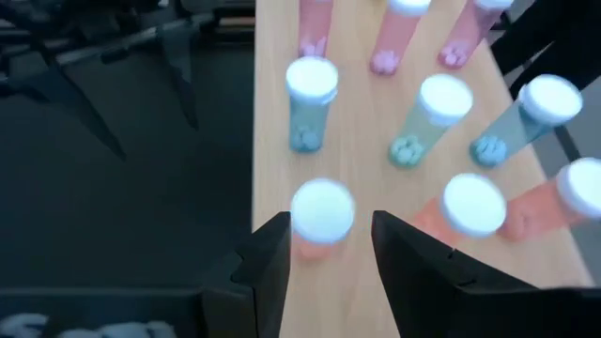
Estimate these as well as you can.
Prompt: What is the remaining forward travel for the fingers to reach the medicine bottles at (443, 101) (millimetres)? Leave out the unit.
Response: 63

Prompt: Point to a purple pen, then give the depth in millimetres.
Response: purple pen not found

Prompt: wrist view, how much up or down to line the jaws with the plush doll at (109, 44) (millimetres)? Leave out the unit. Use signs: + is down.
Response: can't see any plush doll

